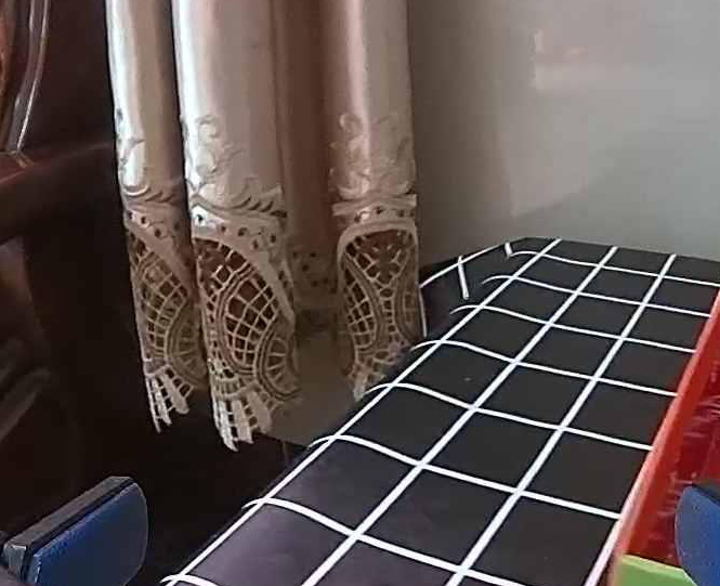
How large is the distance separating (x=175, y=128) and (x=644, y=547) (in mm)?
424

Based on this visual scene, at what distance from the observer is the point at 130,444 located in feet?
2.136

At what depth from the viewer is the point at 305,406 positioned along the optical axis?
59.8 centimetres

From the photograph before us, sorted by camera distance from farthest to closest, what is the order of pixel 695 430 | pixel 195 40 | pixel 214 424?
pixel 214 424
pixel 195 40
pixel 695 430

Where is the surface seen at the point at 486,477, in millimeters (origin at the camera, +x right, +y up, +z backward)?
(46, -67, -288)

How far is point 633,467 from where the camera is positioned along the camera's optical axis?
286 millimetres

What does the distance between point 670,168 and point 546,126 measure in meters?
0.096

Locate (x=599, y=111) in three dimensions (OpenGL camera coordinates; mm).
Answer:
(167, 128, -542)

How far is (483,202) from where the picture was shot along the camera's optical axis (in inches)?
24.05

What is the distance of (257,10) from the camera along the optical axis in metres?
0.494

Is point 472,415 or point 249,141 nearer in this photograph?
point 472,415

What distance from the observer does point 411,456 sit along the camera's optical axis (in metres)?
0.305

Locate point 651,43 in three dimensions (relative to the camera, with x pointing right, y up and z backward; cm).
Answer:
(19.6, 17.0, -50.6)

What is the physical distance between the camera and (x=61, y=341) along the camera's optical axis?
0.612 metres

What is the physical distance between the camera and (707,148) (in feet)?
1.670

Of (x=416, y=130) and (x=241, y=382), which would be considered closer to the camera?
(x=241, y=382)

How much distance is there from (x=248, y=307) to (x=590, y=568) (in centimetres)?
34.2

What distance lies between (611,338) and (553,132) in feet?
0.739

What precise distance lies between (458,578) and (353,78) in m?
0.377

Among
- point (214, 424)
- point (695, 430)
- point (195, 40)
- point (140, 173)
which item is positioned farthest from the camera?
point (214, 424)

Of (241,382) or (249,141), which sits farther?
(241,382)

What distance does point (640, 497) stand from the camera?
0.575ft

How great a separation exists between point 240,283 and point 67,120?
0.710 ft
